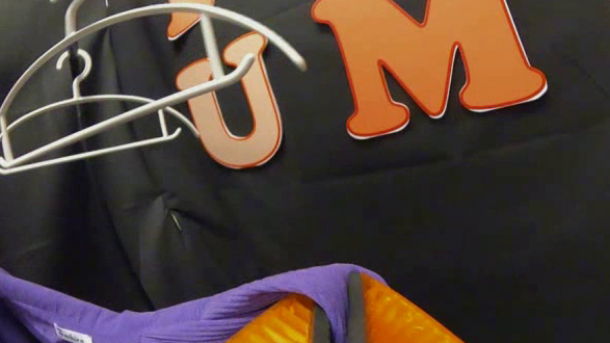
In this picture, how far from the camera is the spot at pixel (230, 241)?
A) 122 centimeters
B) 42 centimeters
C) 85 centimeters
D) 59 centimeters
C
I need to know: is the spot at pixel (463, 18) over 80 centimeters from the camera?
A) Yes
B) No
B
Estimate the true distance between the spot at pixel (390, 14) and the spot at pixel (230, 241).
A) 117 centimeters
B) 311 centimeters
C) 191 centimeters
D) 72 centimeters
D
Quick one: depth of the spot at pixel (471, 338)?
A) 117 centimeters
B) 58 centimeters
B
I'd like to know the distance between the spot at pixel (471, 338) and the spot at pixel (507, 179).
A) 42 centimeters
B) 87 centimeters
A
I'm checking: the spot at pixel (507, 179) further than 25 centimeters from the camera?
A) Yes
B) No
A
Which is at a greater distance from the camera, the spot at pixel (260, 3) or the spot at pixel (390, 14)?
A) the spot at pixel (390, 14)
B) the spot at pixel (260, 3)
B
distance camera the spot at pixel (549, 330)
A) 6 centimeters
B) 24 centimeters
C) 12 centimeters
D) 49 centimeters
D
